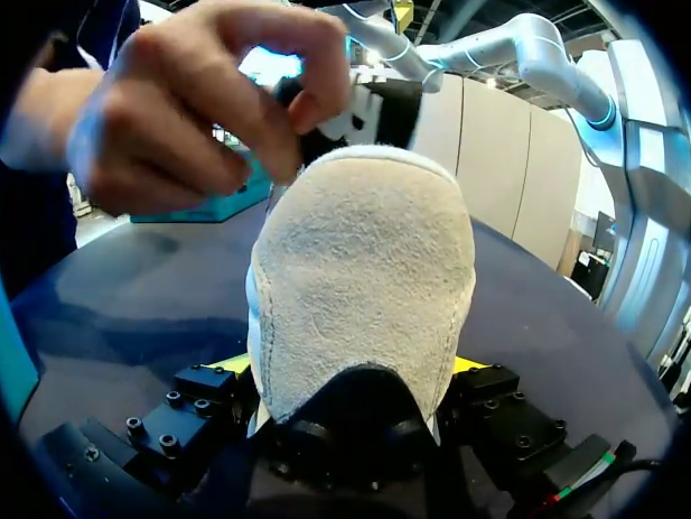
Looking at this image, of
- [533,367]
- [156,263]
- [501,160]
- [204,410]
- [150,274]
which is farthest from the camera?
[501,160]

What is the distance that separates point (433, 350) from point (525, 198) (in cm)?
268.1

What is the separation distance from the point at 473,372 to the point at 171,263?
0.32 meters

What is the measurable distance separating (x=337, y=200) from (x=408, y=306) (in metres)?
0.04

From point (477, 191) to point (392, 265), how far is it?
2.39 metres

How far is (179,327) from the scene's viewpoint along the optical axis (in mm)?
149

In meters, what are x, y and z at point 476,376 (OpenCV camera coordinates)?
(0.050, 0.044, 0.072)

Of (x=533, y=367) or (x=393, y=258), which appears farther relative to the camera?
(x=533, y=367)

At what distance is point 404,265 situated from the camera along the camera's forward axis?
65mm

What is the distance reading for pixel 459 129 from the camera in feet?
5.82

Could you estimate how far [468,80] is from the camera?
1.53 metres

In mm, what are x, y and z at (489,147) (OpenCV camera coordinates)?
(1377, -1081, 1778)

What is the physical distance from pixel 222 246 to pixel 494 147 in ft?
7.93

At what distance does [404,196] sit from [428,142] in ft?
7.34

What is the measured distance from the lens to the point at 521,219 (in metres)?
1.99

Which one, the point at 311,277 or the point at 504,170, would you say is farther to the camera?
the point at 504,170

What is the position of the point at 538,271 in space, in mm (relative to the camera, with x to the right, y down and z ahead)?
(331, 20, 308)

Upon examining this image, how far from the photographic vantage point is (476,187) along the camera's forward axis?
1.97 m

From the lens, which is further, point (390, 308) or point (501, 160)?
point (501, 160)

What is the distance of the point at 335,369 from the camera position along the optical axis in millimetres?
61

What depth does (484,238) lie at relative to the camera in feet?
1.49

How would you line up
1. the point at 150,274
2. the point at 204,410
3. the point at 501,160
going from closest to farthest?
the point at 204,410
the point at 150,274
the point at 501,160

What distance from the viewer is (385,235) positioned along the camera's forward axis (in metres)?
0.06
